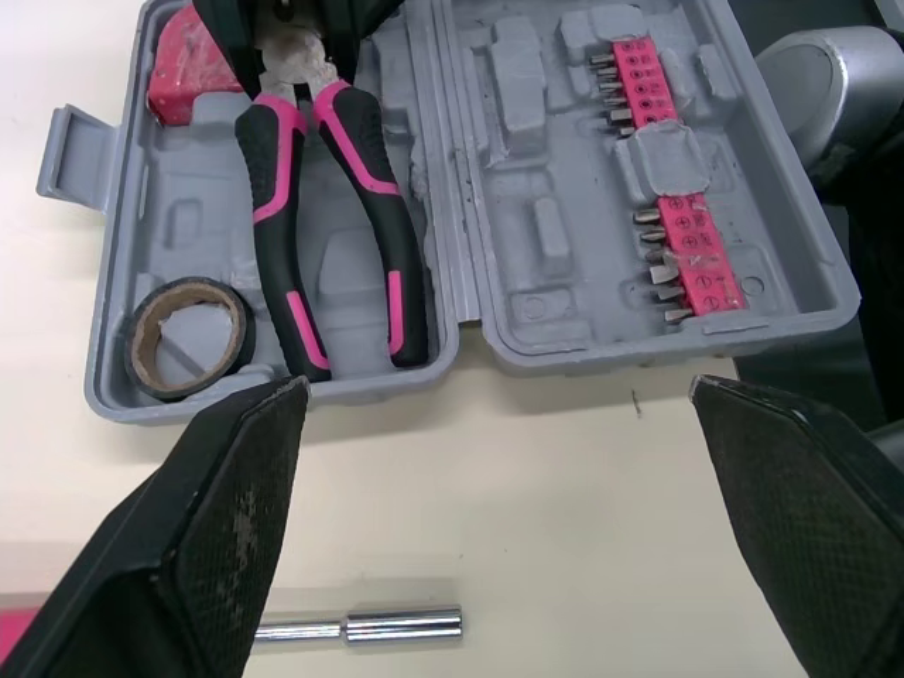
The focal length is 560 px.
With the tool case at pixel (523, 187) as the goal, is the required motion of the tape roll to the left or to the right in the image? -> right
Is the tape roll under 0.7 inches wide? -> no
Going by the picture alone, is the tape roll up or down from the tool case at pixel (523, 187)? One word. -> down
